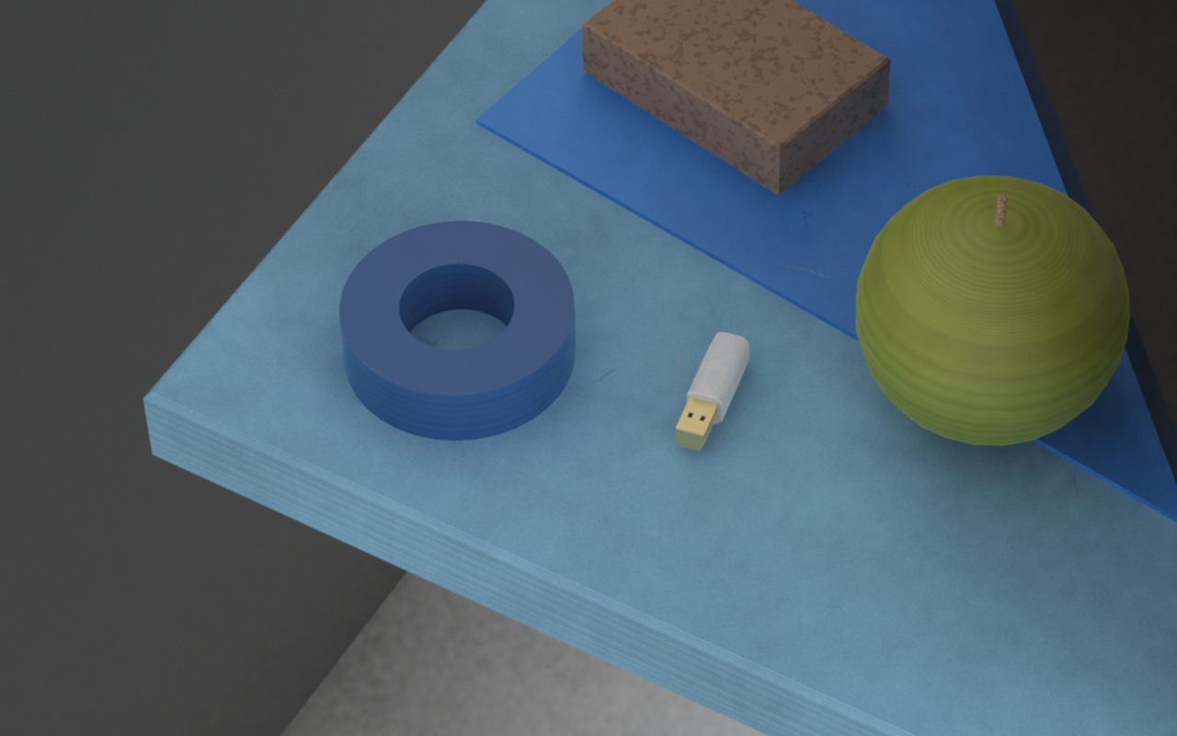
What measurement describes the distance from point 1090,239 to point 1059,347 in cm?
3.2

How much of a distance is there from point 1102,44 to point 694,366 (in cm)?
16.4

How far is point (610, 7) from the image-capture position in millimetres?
1085

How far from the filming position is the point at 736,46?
3.521ft

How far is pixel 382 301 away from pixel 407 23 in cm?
87.4

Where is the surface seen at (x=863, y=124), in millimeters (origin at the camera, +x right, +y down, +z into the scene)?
(81, -71, 1078)

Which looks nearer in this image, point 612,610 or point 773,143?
point 612,610

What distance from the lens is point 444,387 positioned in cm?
99.3

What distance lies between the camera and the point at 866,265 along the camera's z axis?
980 mm

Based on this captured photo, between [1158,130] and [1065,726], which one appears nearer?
[1065,726]

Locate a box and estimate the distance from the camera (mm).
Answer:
(740, 78), 1064 mm

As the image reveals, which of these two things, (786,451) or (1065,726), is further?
(786,451)

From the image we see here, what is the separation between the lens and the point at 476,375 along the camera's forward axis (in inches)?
39.19

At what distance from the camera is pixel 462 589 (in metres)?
1.001

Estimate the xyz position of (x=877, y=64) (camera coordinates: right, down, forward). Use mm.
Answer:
(84, -88, 1067)

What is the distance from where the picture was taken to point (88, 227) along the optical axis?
5.435 feet

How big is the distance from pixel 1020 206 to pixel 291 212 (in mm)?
910

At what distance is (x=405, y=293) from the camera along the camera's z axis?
3.340 ft
